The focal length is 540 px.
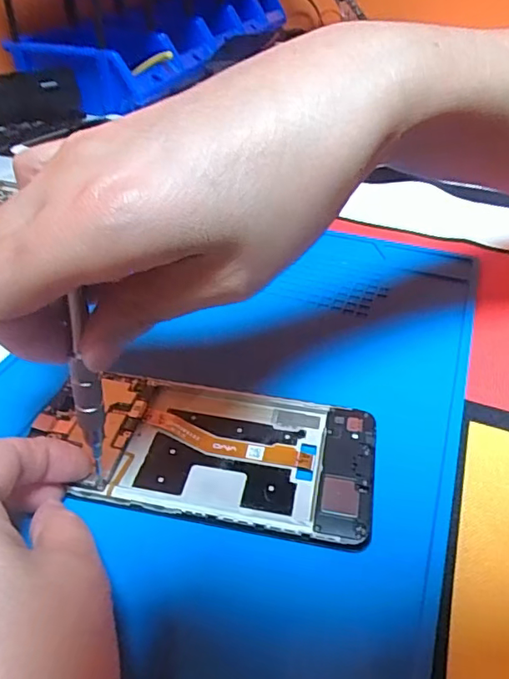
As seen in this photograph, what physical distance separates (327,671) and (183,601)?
5.2cm

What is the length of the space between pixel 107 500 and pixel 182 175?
139mm

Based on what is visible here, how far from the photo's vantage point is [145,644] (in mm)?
177

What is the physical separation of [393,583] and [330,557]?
2.4 centimetres

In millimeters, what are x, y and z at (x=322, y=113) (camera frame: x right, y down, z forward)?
(19, -64, 153)

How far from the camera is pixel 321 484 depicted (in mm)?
222

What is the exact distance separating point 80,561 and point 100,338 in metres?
0.07

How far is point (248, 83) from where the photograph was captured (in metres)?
0.15

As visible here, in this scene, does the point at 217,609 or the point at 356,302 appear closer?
the point at 217,609

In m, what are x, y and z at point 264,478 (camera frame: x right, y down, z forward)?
(0.004, 0.058, 0.229)

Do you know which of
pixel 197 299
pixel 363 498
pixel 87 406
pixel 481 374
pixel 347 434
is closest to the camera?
pixel 197 299

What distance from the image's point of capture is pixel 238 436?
0.25 m

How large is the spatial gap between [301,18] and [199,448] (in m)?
1.03

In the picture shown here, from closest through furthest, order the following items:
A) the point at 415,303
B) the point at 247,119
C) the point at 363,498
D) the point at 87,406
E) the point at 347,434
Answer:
the point at 247,119
the point at 87,406
the point at 363,498
the point at 347,434
the point at 415,303

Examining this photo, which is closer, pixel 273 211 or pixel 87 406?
pixel 273 211

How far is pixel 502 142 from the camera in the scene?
0.691 feet

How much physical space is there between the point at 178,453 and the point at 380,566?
3.74 inches

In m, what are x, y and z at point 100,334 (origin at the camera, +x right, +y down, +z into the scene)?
(-0.050, -0.001, 0.177)

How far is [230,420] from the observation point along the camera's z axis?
254 millimetres

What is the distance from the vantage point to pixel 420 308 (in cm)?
33.3

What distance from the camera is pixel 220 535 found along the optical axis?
0.689 feet

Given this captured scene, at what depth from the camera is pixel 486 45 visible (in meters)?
0.19

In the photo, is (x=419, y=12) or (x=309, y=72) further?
(x=419, y=12)
